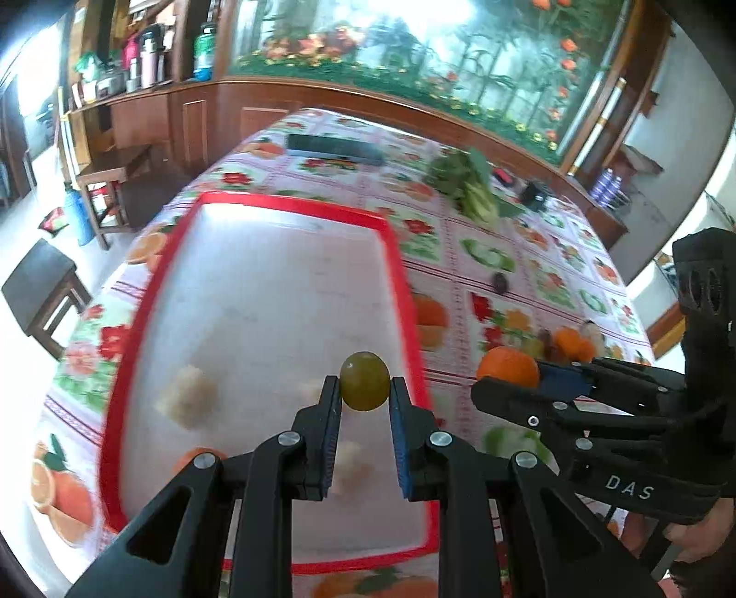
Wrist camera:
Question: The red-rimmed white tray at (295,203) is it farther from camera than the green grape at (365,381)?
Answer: Yes.

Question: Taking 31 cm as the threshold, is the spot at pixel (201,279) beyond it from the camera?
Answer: No.

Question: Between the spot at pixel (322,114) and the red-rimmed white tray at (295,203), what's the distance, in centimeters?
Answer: 43.3 cm.

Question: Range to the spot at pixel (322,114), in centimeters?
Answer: 52.9 cm.

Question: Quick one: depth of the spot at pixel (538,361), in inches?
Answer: 5.6 in.

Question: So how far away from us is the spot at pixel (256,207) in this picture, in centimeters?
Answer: 25.8 cm.

